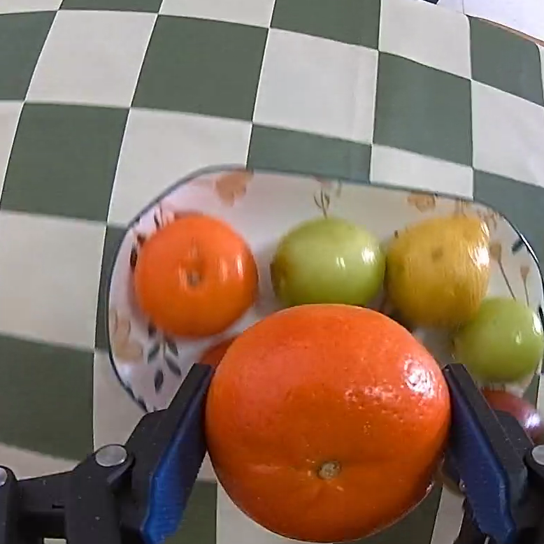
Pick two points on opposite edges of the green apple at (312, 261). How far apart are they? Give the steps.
Actual size ≈ 5.7 cm
Edges: (272, 261), (384, 261)
Apparent size = 384 − 272 = 112 px
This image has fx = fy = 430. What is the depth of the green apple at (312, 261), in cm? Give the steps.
Depth = focal length × actual size ÷ apparent size = 430 × 5.7 ÷ 112 = 21.9 cm
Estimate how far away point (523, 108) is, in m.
0.314
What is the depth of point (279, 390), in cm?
7.9
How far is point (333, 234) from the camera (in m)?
0.210
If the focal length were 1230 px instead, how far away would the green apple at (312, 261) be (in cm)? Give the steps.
Depth = focal length × actual size ÷ apparent size = 1230 × 5.7 ÷ 112 = 62.6 cm
